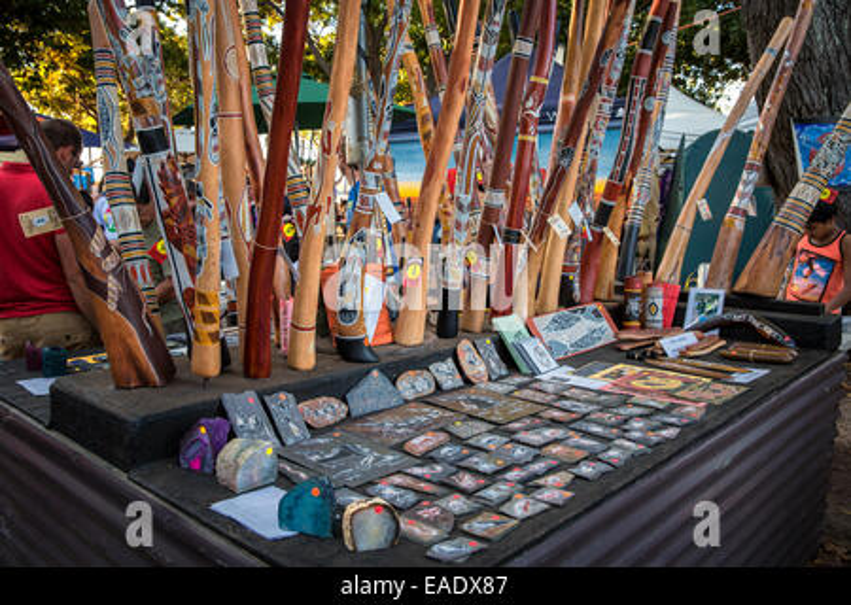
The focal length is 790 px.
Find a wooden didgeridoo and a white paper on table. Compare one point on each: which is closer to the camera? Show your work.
Wooden didgeridoo: at (120, 169), depth ≈ 160.1 cm
White paper on table: at (256, 511), depth ≈ 129.8 cm
Depths: 129.8 < 160.1
Closer: white paper on table
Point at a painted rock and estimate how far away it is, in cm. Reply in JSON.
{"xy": [246, 464], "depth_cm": 136.8}
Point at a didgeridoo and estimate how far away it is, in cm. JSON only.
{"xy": [713, 161], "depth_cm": 250.2}
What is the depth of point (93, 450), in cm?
148.6
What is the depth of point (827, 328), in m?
2.301
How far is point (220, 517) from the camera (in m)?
1.280
